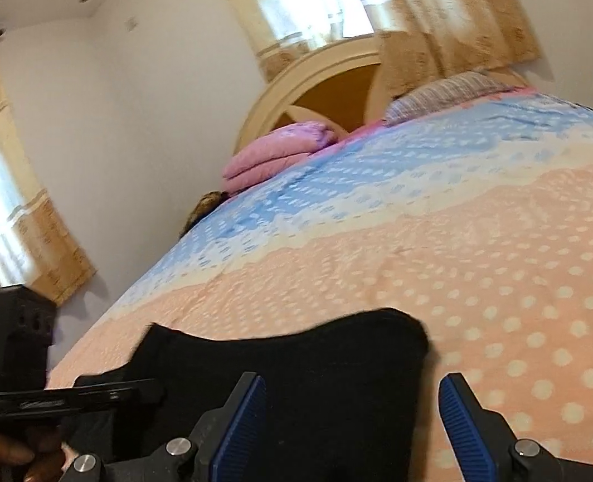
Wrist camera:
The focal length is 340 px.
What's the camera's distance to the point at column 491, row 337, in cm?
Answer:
15.6 centimetres.
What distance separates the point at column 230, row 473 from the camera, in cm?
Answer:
7.0 centimetres.
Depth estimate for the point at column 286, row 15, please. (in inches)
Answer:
66.1 inches.
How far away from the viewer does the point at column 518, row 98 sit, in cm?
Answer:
92.6 centimetres.
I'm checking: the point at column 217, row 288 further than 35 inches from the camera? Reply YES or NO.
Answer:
NO.
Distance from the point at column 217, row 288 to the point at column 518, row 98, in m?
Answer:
1.112 metres.
